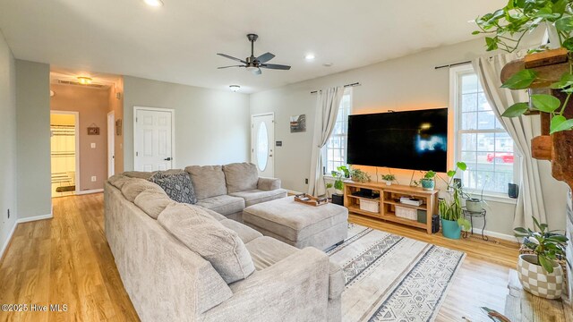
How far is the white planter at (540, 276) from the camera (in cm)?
119.6
